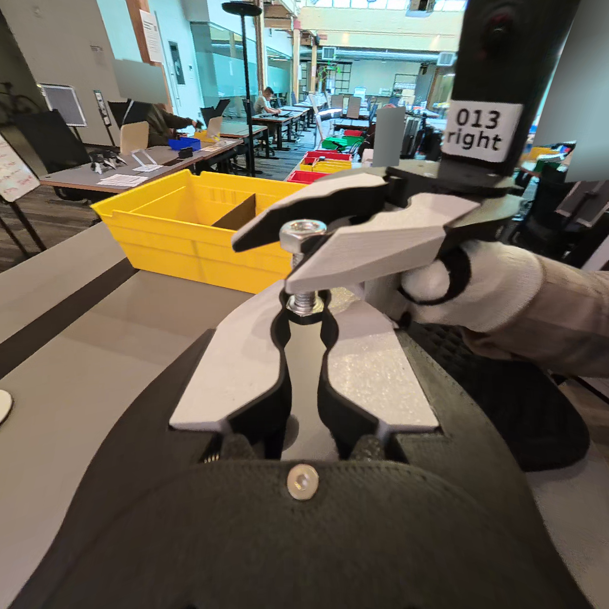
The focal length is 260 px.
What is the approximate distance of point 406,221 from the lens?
9.9 centimetres

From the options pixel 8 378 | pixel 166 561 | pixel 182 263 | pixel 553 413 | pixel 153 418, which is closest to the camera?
pixel 166 561

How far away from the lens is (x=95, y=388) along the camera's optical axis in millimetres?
253

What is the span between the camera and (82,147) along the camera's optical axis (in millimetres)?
2471

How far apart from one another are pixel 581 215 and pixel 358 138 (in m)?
2.61

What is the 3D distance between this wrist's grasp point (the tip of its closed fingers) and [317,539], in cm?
11.2

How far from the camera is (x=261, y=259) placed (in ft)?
1.05

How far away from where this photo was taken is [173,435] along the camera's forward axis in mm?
61

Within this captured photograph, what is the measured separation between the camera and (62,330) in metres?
0.31

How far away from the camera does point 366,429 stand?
64 mm

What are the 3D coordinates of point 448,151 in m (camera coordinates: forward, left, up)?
(0.167, -0.094, 0.100)

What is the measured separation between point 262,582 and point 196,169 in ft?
11.62

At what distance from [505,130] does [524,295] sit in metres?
0.11

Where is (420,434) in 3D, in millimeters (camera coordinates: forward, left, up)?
(61, -28, -31)

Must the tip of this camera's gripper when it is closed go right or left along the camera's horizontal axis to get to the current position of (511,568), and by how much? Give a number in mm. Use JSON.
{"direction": "right", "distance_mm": 31}

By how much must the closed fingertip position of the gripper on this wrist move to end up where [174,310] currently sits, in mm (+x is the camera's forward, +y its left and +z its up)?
(200, 175, -19)

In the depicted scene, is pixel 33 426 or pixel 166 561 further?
pixel 33 426

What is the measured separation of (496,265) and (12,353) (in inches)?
18.15

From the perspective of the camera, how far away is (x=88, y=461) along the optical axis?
0.21 meters

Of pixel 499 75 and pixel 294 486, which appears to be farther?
pixel 499 75

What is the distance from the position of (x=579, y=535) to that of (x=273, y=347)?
0.28 metres

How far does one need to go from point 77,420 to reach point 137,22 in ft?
15.63

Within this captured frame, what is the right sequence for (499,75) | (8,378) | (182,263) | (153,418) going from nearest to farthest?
(153,418) → (499,75) → (8,378) → (182,263)

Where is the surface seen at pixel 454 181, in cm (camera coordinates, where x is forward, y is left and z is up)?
(13.2, -7.7, 6.3)

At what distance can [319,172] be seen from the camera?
1981 millimetres

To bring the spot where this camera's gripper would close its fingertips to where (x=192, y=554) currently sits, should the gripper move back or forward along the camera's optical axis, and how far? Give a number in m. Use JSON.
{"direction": "back", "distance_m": 0.102}

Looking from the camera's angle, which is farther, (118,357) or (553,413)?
(118,357)
